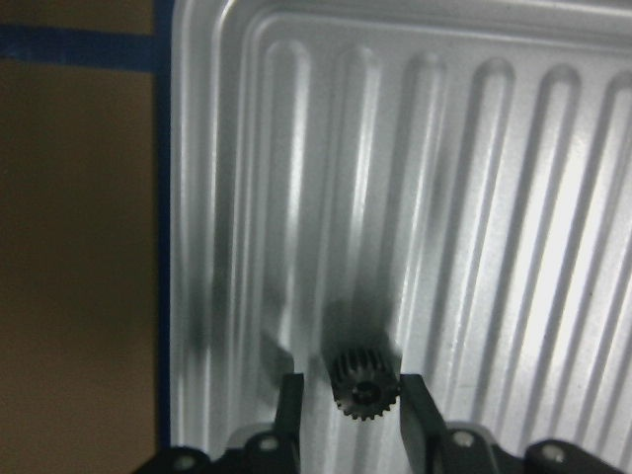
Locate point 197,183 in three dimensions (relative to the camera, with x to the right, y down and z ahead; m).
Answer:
(-0.037, -0.016, 0.140)

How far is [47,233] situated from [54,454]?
84 millimetres

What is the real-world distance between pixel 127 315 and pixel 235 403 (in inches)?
1.89

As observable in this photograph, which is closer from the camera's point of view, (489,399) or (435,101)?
(435,101)

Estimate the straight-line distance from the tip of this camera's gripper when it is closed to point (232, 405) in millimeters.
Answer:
42

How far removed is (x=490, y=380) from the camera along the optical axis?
0.162 meters

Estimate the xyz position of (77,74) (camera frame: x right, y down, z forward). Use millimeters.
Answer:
(-69, -47, 132)

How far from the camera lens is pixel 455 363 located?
16.0cm

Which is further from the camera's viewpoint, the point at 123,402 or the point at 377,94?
the point at 123,402

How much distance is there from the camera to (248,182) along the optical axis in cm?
14.1

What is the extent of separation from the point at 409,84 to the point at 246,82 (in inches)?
1.87

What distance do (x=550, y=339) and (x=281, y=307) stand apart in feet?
0.306

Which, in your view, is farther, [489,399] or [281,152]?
[489,399]

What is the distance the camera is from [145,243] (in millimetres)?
146

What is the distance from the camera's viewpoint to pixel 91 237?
14.5cm

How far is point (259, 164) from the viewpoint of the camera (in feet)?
0.457

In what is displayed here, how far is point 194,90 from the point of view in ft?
0.435

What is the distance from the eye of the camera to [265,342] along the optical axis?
0.155 m

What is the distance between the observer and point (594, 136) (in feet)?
0.459

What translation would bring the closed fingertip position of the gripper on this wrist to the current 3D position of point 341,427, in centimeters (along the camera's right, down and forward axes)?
(-0.3, 1.1, 0.5)

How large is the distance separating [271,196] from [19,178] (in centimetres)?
7.7

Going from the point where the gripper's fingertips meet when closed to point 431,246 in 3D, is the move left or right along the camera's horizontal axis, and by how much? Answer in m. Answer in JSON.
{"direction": "right", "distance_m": 0.025}

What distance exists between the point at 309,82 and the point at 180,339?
93 mm

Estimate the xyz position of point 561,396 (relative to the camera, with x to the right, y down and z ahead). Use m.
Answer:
(0.088, 0.057, 0.165)
